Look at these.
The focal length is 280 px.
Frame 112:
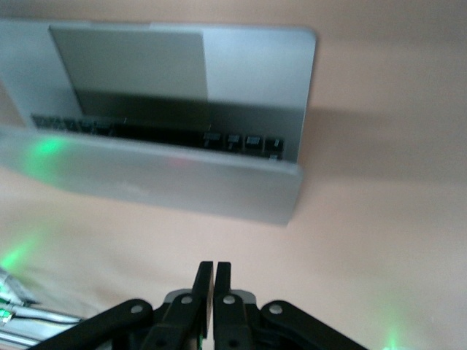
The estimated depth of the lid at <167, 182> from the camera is 12.8 inches.
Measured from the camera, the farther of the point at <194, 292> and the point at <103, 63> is the point at <103, 63>.
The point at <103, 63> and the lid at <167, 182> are 5.4 inches apart.
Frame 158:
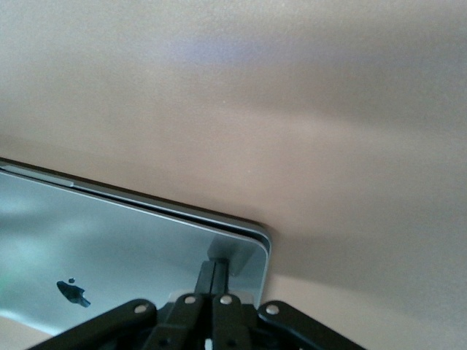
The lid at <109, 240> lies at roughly 7.3 inches from the camera.
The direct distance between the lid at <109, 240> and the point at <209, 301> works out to 3.7 inches.
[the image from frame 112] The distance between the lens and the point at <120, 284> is 21.4 inches.
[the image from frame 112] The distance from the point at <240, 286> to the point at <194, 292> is 14.0 inches.
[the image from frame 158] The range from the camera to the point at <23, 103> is 6.4 inches.
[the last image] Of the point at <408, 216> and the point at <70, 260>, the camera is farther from the point at <70, 260>.
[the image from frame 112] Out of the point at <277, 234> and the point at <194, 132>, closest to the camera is the point at <194, 132>.
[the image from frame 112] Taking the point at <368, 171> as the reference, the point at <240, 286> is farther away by 7.4 inches.
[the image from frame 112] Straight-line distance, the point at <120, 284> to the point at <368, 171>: 19.5 inches.
